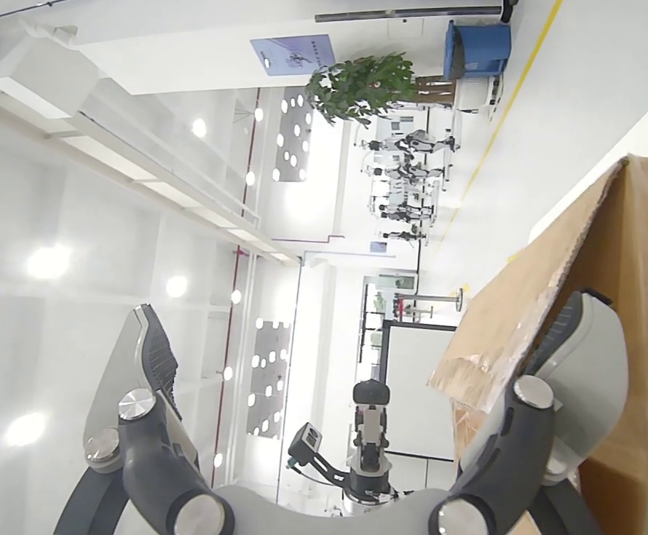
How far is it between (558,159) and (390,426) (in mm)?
1904

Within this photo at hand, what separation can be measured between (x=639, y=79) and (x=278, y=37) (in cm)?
328.3

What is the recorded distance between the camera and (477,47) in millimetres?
3125

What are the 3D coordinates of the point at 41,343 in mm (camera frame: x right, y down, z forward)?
(-3857, 1077, 4800)

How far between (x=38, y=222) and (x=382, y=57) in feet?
16.210

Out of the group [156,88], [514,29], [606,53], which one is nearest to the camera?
[606,53]

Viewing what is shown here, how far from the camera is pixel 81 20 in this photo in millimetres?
4016

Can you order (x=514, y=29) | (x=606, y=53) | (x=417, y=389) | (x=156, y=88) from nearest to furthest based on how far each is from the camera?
(x=417, y=389)
(x=606, y=53)
(x=514, y=29)
(x=156, y=88)

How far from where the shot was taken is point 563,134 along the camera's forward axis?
1.941 m

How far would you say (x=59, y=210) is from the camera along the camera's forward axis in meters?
5.084

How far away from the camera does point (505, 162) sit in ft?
10.058

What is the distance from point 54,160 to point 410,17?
200.26 inches

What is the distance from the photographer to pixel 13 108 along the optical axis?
170.40 inches

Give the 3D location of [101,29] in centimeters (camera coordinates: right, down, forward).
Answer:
(-254.3, -267.7, 391.8)

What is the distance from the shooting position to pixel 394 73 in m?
3.370

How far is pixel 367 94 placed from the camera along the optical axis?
3.463m

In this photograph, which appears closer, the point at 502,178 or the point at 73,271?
the point at 502,178

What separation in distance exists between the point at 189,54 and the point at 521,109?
3.556 m

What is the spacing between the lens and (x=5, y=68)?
12.305ft

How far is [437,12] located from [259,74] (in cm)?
207.9

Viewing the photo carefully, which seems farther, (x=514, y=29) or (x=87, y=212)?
(x=87, y=212)

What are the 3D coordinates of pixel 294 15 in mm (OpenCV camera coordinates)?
(-310, -2411, 3379)

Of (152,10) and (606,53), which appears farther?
(152,10)
